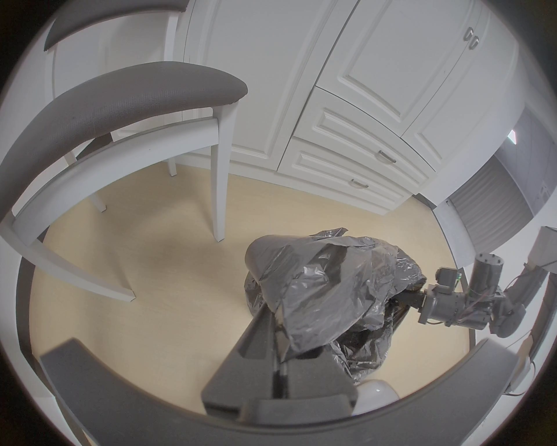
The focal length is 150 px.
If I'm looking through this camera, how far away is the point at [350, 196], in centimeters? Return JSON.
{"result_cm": 76.2}
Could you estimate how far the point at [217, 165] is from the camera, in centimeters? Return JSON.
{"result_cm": 23.4}
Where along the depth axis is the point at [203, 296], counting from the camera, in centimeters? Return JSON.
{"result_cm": 37.5}
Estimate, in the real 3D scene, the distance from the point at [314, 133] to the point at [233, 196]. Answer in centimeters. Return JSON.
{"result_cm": 39.0}
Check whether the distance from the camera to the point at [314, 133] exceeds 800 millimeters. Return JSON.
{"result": false}
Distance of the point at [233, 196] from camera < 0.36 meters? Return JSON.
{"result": false}
